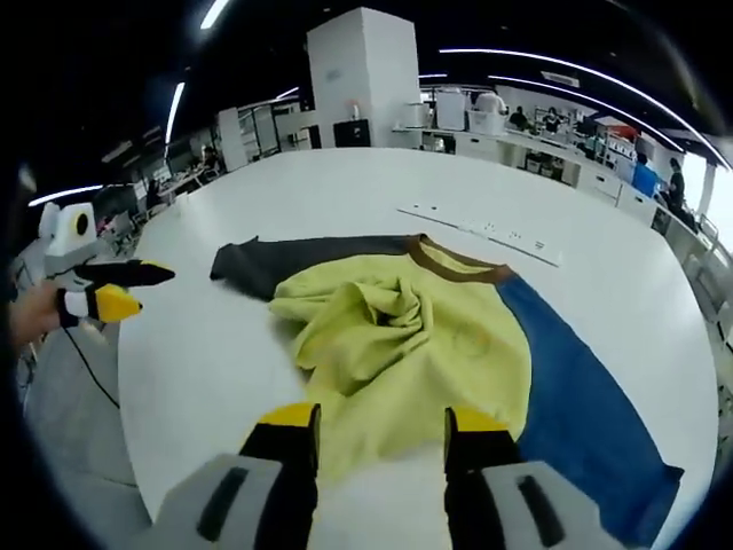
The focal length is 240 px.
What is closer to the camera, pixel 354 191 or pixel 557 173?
pixel 354 191

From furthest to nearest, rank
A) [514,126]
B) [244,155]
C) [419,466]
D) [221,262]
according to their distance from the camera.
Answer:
[244,155]
[514,126]
[221,262]
[419,466]

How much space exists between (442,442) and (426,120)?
106.67 inches

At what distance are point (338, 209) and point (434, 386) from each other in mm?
411

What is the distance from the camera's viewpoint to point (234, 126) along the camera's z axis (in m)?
4.083

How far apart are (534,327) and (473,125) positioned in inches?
89.45

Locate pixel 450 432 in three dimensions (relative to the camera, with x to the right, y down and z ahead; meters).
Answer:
(0.028, 0.054, 0.080)

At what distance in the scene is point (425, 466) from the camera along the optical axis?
132 millimetres

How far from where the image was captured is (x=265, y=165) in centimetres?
116.0

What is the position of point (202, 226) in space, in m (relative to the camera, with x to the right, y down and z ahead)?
(-0.505, -0.196, 0.542)

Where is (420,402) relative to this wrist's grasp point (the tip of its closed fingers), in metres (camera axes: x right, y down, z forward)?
(0.018, 0.018, 0.022)

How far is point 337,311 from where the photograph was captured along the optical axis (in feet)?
0.654

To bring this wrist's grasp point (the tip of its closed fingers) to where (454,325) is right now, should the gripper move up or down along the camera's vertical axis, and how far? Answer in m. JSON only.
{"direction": "up", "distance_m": 0.027}

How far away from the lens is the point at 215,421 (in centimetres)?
16.1

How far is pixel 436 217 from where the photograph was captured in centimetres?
40.1

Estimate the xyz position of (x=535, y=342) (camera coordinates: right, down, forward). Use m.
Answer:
(0.150, 0.045, 0.192)

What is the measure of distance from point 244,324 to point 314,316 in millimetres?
108

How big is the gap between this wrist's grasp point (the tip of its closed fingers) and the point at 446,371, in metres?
0.042

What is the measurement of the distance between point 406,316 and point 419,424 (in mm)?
84

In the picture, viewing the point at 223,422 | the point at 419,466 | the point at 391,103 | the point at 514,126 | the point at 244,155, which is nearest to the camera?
the point at 419,466

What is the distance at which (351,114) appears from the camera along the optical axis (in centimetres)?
218.2

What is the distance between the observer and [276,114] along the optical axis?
4.539m

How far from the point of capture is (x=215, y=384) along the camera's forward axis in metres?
0.190

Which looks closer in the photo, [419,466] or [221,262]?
[419,466]

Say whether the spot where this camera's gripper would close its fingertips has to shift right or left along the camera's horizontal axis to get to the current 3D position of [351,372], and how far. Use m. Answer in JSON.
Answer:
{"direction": "left", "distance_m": 0.031}

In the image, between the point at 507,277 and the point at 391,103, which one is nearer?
the point at 507,277

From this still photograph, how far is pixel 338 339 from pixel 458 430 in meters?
0.127
